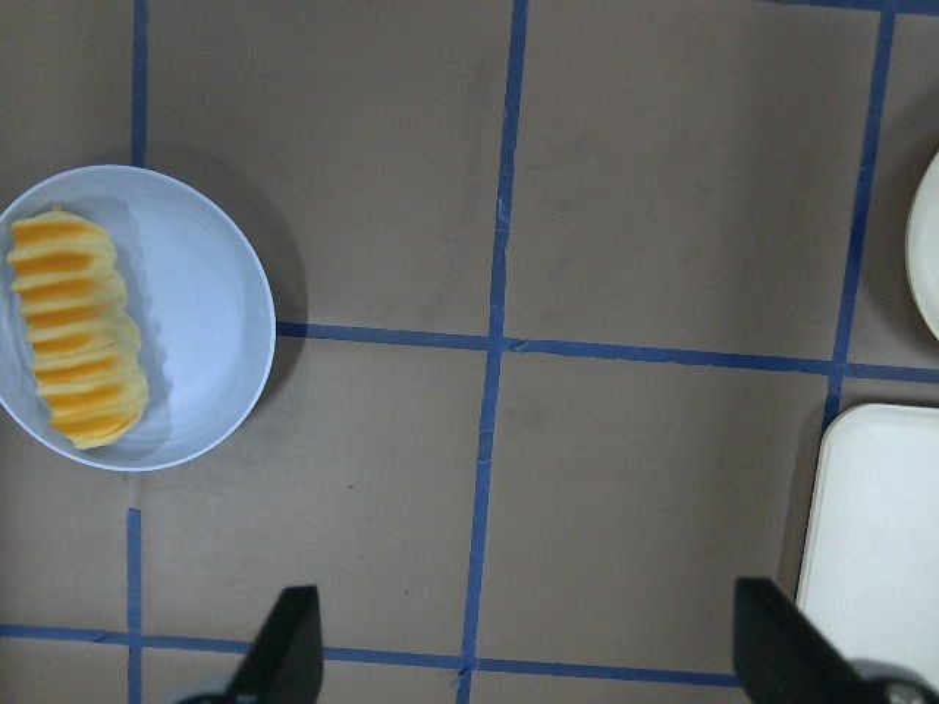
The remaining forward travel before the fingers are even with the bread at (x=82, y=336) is 27.2 cm.
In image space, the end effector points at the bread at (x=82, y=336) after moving up.
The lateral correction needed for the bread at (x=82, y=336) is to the left.
